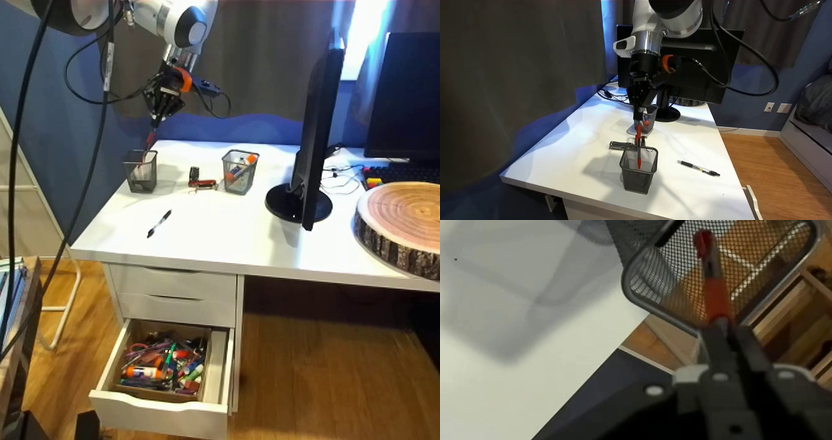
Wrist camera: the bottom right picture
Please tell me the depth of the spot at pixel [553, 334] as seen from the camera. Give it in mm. 388 mm
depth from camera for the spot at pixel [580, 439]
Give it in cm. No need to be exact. 10 cm
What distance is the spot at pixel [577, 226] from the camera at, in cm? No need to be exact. 34 cm
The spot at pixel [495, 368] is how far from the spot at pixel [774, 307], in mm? 1197 mm
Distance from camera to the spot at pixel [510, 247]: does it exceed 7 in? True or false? True
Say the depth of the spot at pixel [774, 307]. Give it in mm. 1450 mm
